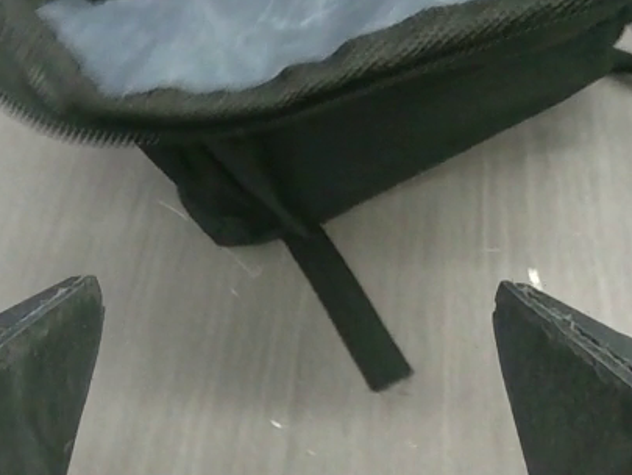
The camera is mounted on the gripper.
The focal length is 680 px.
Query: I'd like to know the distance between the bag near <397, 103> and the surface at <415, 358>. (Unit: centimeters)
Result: around 14.5 centimeters
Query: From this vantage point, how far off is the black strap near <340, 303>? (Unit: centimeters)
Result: around 40.1 centimeters
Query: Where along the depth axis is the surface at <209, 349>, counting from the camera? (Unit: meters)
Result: around 0.397 meters
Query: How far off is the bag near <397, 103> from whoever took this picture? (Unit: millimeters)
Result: around 389 millimeters
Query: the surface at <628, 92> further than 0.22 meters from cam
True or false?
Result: true
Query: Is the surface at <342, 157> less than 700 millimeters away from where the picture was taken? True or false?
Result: true
